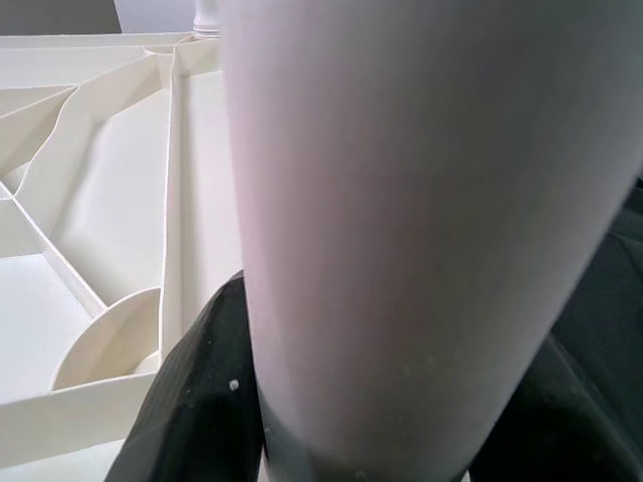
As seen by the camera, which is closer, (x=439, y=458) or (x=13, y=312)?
(x=439, y=458)

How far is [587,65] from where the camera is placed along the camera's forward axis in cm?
3.9

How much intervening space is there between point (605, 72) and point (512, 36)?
0.43 inches

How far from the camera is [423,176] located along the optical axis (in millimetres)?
43

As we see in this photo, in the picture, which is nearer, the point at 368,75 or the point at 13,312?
the point at 368,75

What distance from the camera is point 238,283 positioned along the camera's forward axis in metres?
0.075

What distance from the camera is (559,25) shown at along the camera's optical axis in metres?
0.037

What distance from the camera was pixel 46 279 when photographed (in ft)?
0.496

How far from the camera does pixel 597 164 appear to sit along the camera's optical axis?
0.046m

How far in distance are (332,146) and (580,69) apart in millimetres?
25

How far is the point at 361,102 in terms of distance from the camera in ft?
0.135

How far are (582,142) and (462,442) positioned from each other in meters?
0.043

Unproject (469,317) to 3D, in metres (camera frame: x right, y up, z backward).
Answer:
(0.020, -0.011, -0.054)

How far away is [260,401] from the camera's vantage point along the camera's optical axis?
2.44 inches

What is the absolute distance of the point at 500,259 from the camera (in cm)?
5.0

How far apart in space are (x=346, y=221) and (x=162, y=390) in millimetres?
37

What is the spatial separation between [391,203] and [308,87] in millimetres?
15

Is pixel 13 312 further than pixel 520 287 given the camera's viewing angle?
Yes

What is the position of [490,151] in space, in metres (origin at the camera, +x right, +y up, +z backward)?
(0.018, 0.009, -0.042)

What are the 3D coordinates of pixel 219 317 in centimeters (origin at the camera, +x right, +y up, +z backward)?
(-1.7, -1.3, -6.7)

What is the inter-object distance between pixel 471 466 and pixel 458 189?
0.046 meters
